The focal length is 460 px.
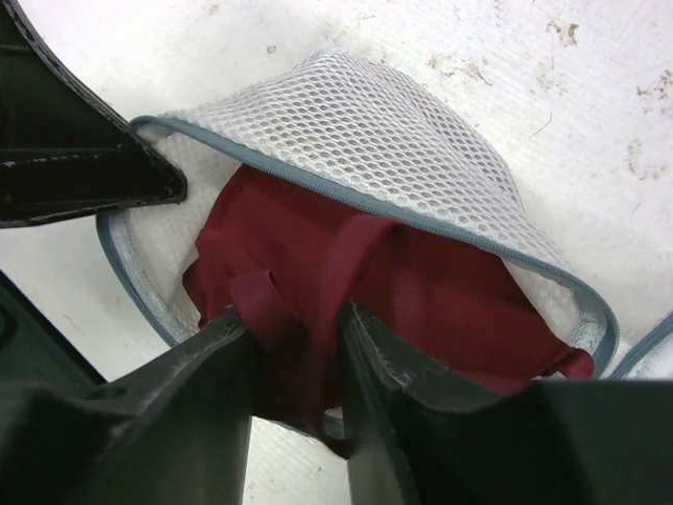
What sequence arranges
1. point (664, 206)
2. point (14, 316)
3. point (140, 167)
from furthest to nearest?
1. point (14, 316)
2. point (664, 206)
3. point (140, 167)

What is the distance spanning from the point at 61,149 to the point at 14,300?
0.190m

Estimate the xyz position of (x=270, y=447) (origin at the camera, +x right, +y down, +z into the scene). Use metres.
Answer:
(-0.039, 0.114, 0.263)

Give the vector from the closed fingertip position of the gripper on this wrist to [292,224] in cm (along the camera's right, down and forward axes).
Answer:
(-0.3, -2.8, 2.3)

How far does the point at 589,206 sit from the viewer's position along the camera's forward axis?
10.53 inches

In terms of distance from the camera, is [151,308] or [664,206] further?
[664,206]

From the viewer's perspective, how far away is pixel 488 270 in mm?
171

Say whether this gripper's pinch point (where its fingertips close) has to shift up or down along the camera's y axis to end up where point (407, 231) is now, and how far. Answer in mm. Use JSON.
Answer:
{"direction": "up", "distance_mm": 25}

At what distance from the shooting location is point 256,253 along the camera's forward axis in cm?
17.4

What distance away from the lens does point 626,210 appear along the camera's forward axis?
0.868 ft

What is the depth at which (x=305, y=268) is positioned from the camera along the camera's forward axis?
16.2cm

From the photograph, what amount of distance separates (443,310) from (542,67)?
0.199 metres

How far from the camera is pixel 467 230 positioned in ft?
0.481

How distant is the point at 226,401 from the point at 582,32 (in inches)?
12.04

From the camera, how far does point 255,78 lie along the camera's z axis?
308 millimetres

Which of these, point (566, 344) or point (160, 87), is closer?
point (566, 344)

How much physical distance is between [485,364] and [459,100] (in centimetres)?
18.3

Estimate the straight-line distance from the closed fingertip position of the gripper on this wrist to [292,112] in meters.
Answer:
0.070

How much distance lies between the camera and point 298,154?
15.4 centimetres

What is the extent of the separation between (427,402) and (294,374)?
7.3 cm

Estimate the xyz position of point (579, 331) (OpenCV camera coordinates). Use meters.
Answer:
(0.087, 0.029, 0.170)

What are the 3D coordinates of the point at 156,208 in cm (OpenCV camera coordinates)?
(-8.4, -2.0, 20.8)

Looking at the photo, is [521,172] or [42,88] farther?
[521,172]

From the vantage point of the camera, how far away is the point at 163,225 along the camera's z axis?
207mm

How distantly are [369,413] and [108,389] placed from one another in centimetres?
4.9

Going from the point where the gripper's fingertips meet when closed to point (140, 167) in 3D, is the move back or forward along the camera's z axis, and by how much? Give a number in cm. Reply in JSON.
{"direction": "forward", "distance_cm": 4.1}

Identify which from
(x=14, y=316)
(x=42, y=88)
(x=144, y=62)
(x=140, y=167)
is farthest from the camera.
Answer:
(x=144, y=62)
